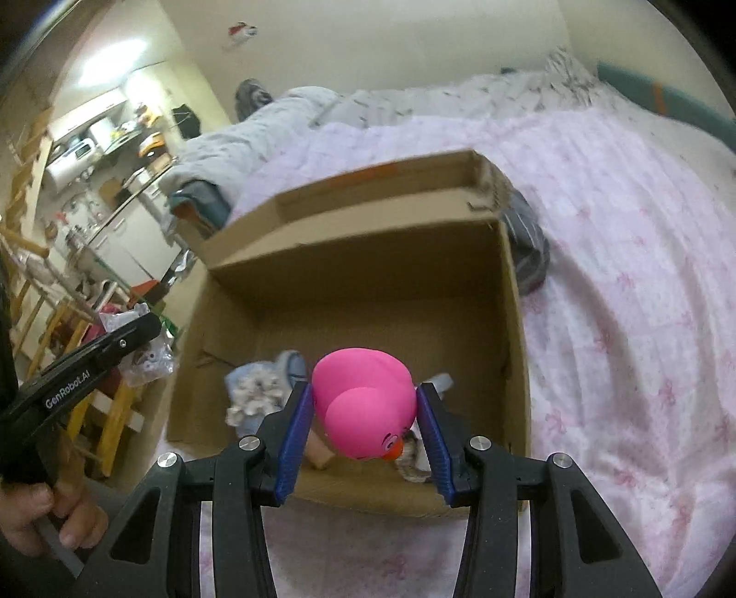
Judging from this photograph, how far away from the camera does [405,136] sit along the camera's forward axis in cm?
61.8

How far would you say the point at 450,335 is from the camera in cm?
25.4

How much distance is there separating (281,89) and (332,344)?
1.35 metres

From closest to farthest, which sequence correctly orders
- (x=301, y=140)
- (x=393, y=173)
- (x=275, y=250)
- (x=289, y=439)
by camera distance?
1. (x=289, y=439)
2. (x=275, y=250)
3. (x=393, y=173)
4. (x=301, y=140)

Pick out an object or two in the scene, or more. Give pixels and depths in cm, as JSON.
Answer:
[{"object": "box", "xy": [513, 322], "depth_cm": 15.1}]

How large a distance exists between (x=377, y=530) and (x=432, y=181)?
1.234 ft

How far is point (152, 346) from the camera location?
0.516 feet

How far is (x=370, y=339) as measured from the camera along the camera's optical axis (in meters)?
0.28

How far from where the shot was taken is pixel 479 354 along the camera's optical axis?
0.774 ft

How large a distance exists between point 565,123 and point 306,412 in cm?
85.1

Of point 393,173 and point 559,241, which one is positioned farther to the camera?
point 393,173

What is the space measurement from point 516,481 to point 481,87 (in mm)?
1323

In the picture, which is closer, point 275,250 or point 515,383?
point 515,383

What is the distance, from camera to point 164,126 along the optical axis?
188.0 cm

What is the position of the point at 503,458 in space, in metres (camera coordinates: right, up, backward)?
(0.040, -0.040, -0.068)

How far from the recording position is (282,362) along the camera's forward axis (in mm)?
258

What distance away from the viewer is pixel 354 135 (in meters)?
0.71

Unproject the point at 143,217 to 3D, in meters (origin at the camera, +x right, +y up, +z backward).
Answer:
(-2.070, 0.947, -1.912)
